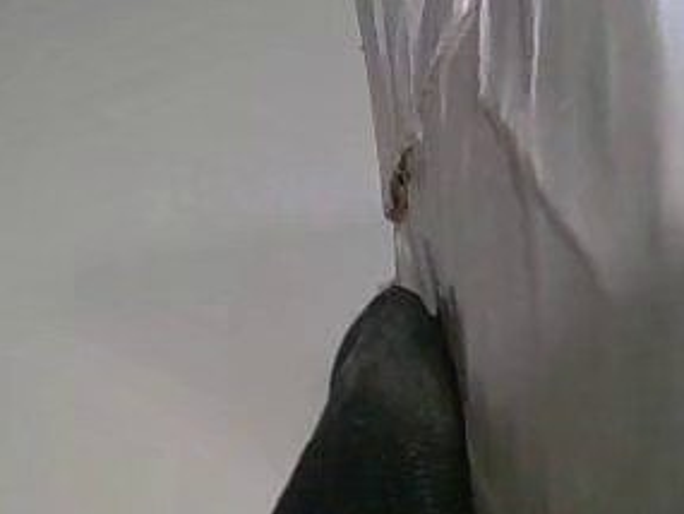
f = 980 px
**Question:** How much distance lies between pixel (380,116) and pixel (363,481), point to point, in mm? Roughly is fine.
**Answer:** ~74 millimetres

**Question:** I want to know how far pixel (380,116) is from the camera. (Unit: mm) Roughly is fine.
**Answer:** ~131 millimetres

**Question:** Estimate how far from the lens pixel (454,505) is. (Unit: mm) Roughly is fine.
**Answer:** ~63 millimetres

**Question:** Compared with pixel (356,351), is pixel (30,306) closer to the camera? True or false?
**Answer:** False

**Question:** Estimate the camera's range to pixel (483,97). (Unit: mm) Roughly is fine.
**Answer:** ~74 millimetres

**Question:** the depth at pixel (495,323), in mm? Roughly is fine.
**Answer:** ~65 millimetres

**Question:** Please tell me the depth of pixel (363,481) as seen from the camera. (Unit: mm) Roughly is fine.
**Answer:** ~65 millimetres

